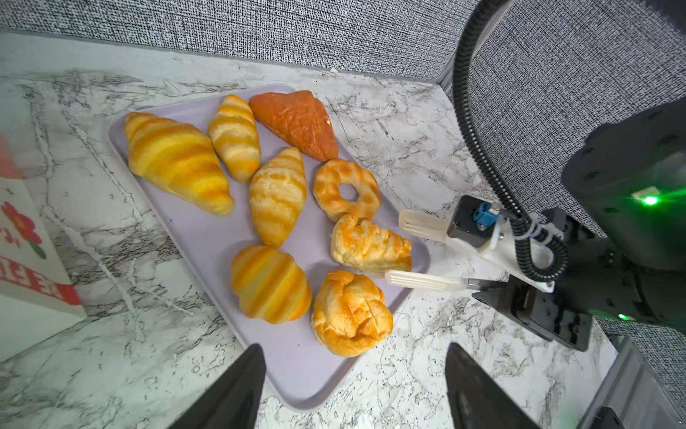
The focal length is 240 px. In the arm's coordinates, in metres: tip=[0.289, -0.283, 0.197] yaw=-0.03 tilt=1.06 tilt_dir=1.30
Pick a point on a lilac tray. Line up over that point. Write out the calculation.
Lilac tray: pixel (207, 238)
Spot straight below the gripper: (278, 370)
Error right in the image: about -0.096 m
Error up in the image: about 0.120 m
Image right, in the arm's axes = (cos(yaw), sin(yaw)) = (cos(-0.03), sin(-0.03)) = (1.000, -0.030)
Image up, in the arm's axes = (-sin(yaw), cos(yaw)) = (0.030, 1.000)
Move = error right * image right + error up * image up = -0.096 * (1.000, -0.030) + 0.120 * (0.030, 1.000) = (-0.092, 0.123) m
Target = tip + move = (0.289, -0.283) + (-0.092, 0.123) = (0.197, -0.160) m
Length of the move = sqrt((-0.092)^2 + 0.123^2) = 0.154 m
Lined up already (within 0.02 m)? 0.154 >= 0.02, so no
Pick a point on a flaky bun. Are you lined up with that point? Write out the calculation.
Flaky bun: pixel (371, 245)
Spot straight below the gripper: (278, 370)
Error right in the image: about 0.086 m
Error up in the image: about 0.124 m
Image right, in the arm's axes = (cos(yaw), sin(yaw)) = (cos(-0.03), sin(-0.03)) = (1.000, -0.030)
Image up, in the arm's axes = (-sin(yaw), cos(yaw)) = (0.030, 1.000)
Move = error right * image right + error up * image up = 0.086 * (1.000, -0.030) + 0.124 * (0.030, 1.000) = (0.090, 0.121) m
Target = tip + move = (0.289, -0.283) + (0.090, 0.121) = (0.379, -0.162) m
Length of the move = sqrt(0.090^2 + 0.121^2) = 0.151 m
Lined up (within 0.02 m)? 0.151 >= 0.02, so no
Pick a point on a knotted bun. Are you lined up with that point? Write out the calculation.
Knotted bun: pixel (350, 314)
Spot straight below the gripper: (278, 370)
Error right in the image: about 0.060 m
Error up in the image: about 0.046 m
Image right, in the arm's axes = (cos(yaw), sin(yaw)) = (cos(-0.03), sin(-0.03)) = (1.000, -0.030)
Image up, in the arm's axes = (-sin(yaw), cos(yaw)) = (0.030, 1.000)
Move = error right * image right + error up * image up = 0.060 * (1.000, -0.030) + 0.046 * (0.030, 1.000) = (0.061, 0.044) m
Target = tip + move = (0.289, -0.283) + (0.061, 0.044) = (0.350, -0.239) m
Length of the move = sqrt(0.061^2 + 0.044^2) = 0.075 m
Lined up (within 0.02 m)? 0.075 >= 0.02, so no
